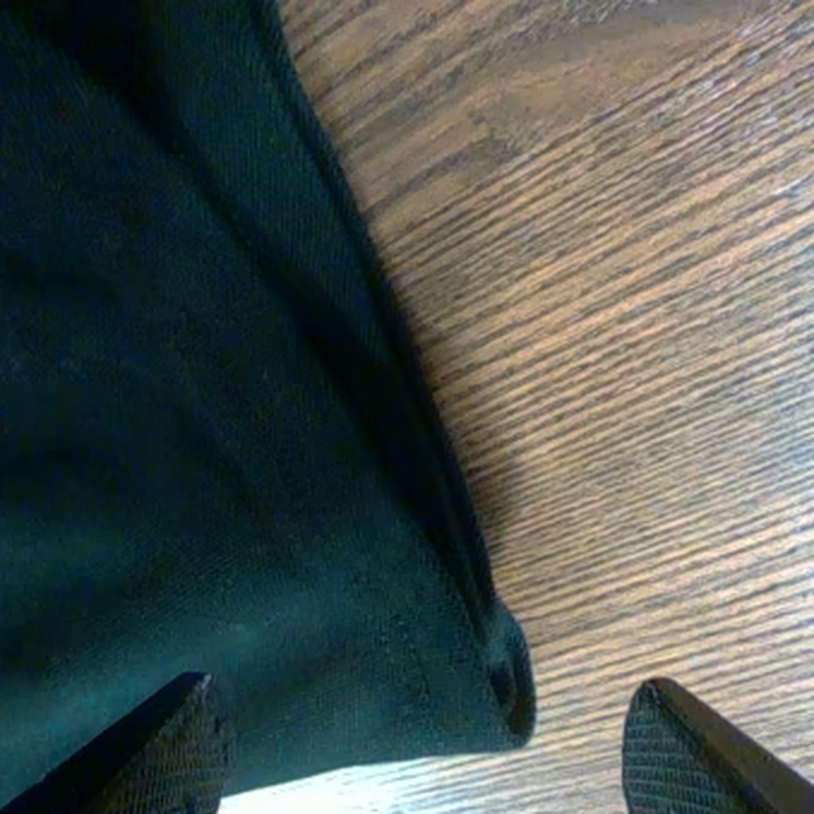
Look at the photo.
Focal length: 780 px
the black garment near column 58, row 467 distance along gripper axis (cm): 6.1
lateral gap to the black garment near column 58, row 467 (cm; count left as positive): 7.0
